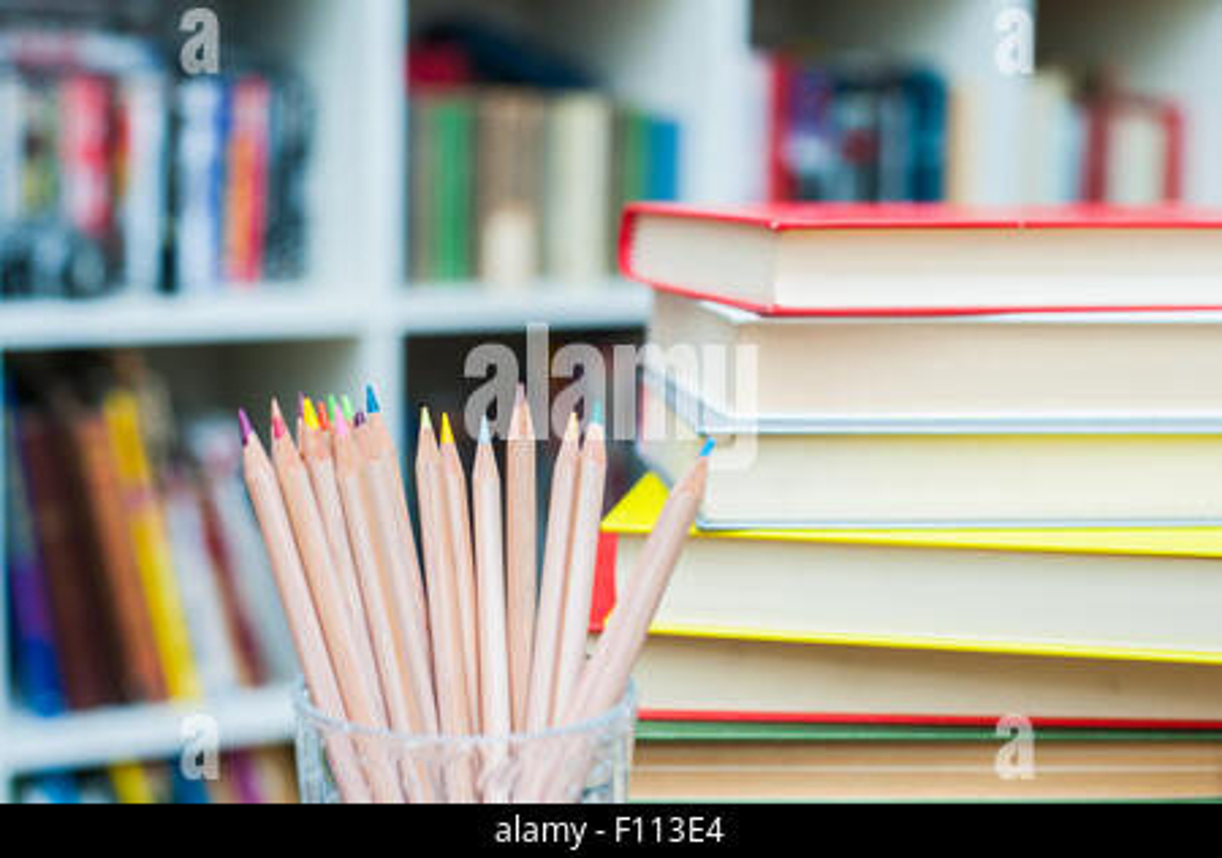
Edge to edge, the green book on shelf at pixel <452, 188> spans 0.1 ft.
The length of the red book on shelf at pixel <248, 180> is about 0.6 ft.
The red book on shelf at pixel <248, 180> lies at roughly 6.4 ft from the camera.
